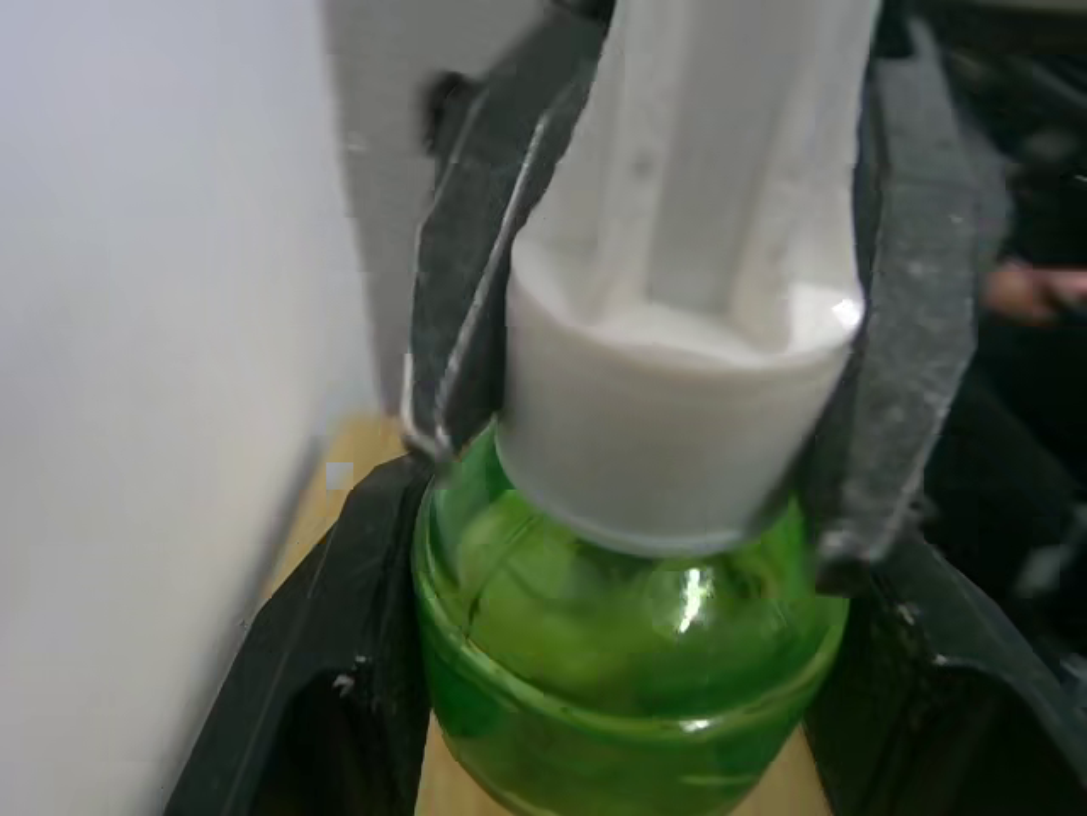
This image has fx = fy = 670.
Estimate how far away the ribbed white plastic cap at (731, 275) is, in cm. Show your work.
Real size ≈ 2.8 cm
Edges: (513, 260), (856, 285)
Size in pixels = √((856 − 513)² + (285 − 260)²) = 344 px
Distance = focal length × real size ÷ size in pixels = 670 × 2.8 ÷ 344 = 5.5 cm
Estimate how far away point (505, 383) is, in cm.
6.1
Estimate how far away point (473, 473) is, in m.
0.065
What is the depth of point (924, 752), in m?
0.061
